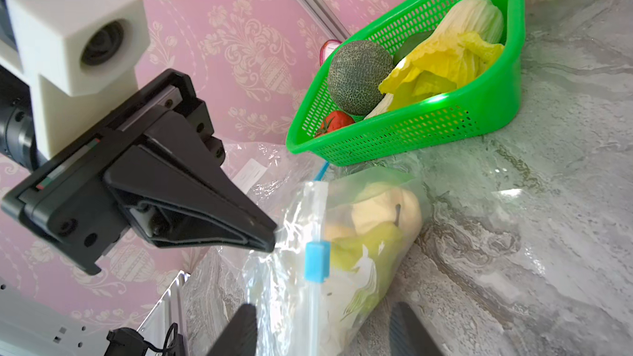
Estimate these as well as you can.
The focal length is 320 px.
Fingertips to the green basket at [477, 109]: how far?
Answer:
The green basket at [477, 109] is 306 millimetres away.
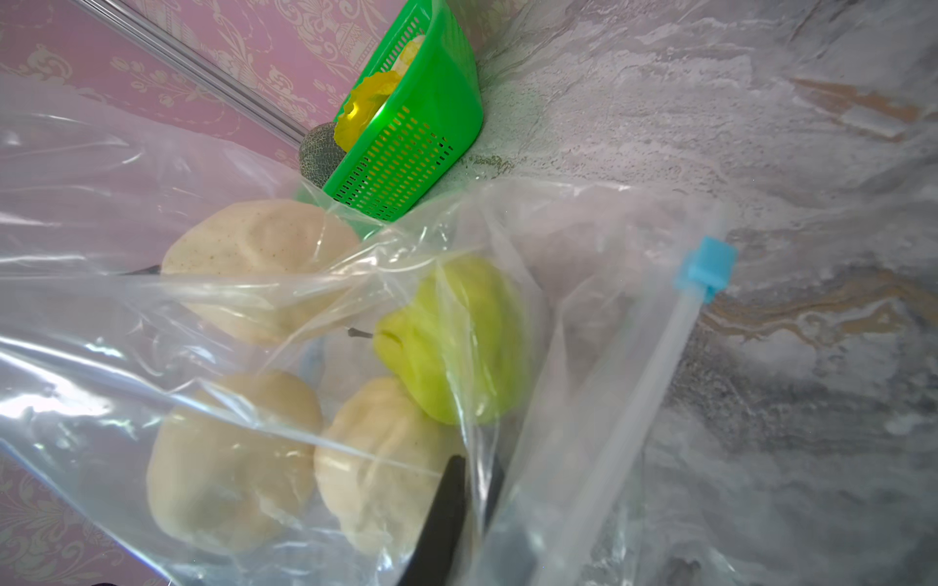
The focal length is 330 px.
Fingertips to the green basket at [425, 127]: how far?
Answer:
The green basket at [425, 127] is 301 millimetres away.
